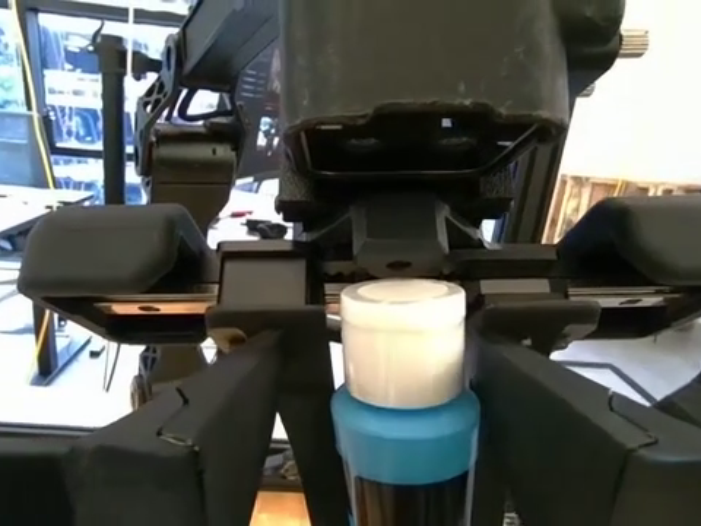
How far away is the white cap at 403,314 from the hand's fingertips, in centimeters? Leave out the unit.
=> 2.2
